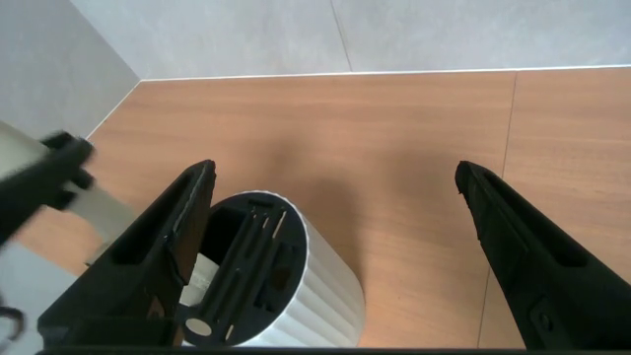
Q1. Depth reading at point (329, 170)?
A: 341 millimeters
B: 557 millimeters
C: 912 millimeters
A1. B

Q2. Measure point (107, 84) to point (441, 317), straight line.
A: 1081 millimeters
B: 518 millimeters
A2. A

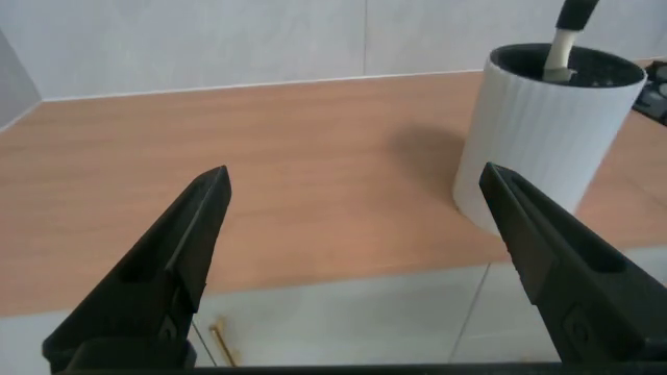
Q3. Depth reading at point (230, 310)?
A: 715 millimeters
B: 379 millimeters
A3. B

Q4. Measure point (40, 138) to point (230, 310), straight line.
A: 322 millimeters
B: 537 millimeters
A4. B

